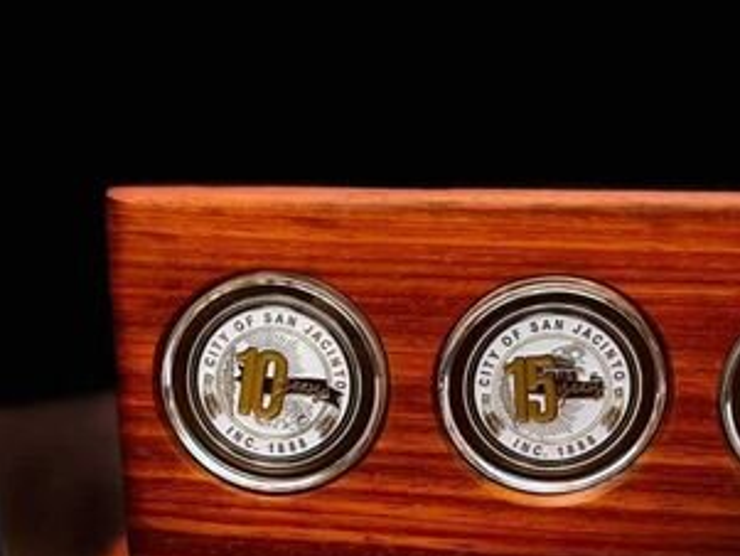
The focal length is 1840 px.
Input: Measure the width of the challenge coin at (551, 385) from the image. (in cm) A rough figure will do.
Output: Approximately 6 cm.
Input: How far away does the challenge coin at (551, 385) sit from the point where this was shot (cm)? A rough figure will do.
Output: Looks like 55 cm.
